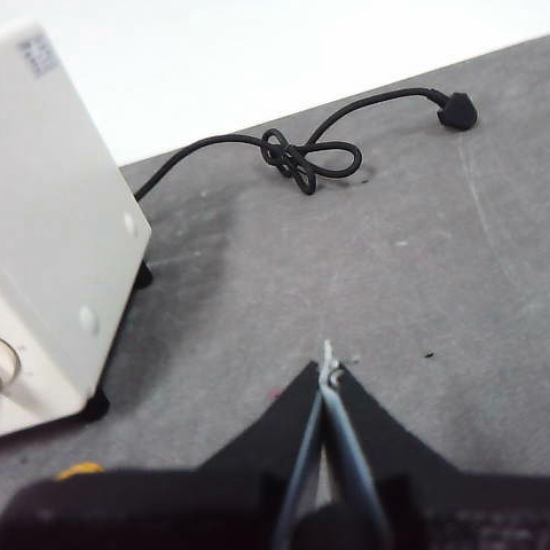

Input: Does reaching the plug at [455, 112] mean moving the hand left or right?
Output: Right
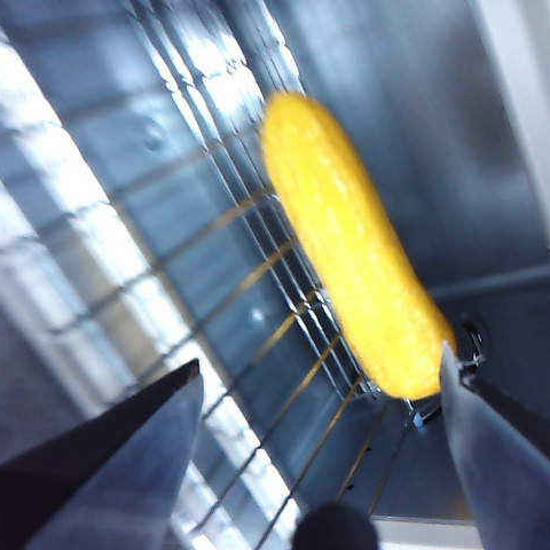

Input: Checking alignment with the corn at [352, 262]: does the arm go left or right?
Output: Right
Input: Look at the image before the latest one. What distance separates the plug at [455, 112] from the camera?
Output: 20 in
